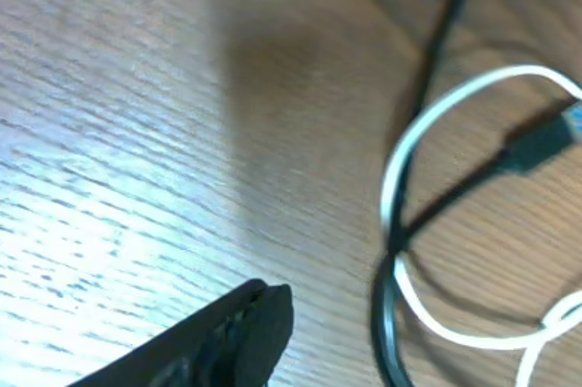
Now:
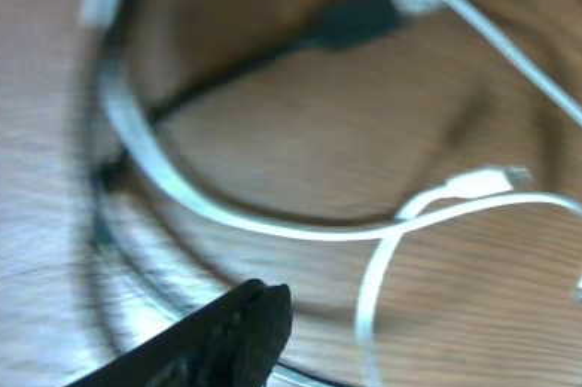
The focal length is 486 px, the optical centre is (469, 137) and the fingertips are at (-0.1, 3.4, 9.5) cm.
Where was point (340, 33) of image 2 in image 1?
[526, 154]
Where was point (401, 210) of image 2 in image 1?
[546, 315]
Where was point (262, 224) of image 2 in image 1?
[451, 331]
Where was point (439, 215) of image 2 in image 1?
[572, 321]
